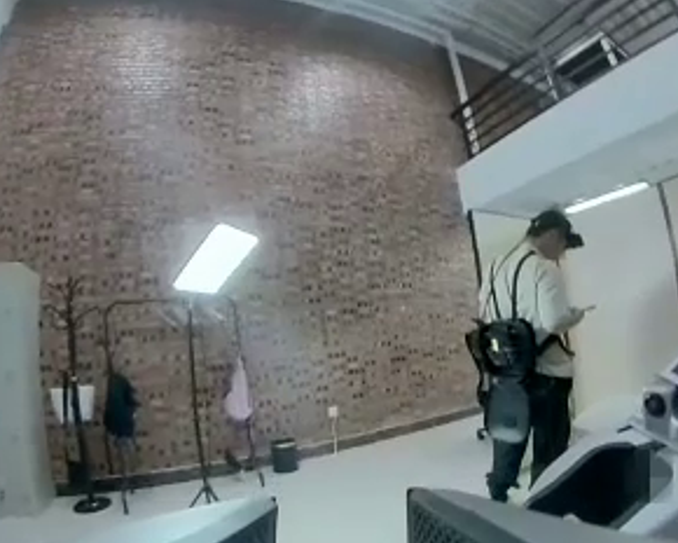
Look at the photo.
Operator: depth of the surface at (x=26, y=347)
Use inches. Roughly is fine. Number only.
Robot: 83
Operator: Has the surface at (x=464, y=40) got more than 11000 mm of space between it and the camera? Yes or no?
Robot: No.
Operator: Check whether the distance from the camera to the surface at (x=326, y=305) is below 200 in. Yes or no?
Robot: Yes.
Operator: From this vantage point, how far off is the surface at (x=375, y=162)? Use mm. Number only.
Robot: 3963
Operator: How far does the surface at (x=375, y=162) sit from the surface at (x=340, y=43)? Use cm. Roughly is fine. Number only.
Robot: 175
